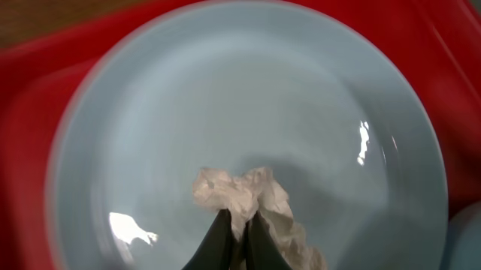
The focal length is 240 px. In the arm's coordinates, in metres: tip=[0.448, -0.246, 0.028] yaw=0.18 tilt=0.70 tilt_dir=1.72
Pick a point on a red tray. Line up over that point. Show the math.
Red tray: at (425, 32)
Spot straight below the gripper: (236, 216)
Error right in the image: about 0.116 m
Error up in the image: about 0.110 m
Image right, in the arm's axes = (cos(yaw), sin(yaw)) = (cos(0.18), sin(0.18)) = (0.984, 0.179)
Image up, in the arm's axes = (-sin(yaw), cos(yaw)) = (-0.179, 0.984)
Move = error right * image right + error up * image up = 0.116 * (0.984, 0.179) + 0.110 * (-0.179, 0.984) = (0.094, 0.129) m
New position = tip + move = (0.448, -0.246) + (0.094, 0.129) = (0.542, -0.117) m
Length of the move = sqrt(0.094^2 + 0.129^2) = 0.160 m
Lined up before moving (within 0.02 m)? 0.160 >= 0.02, so no
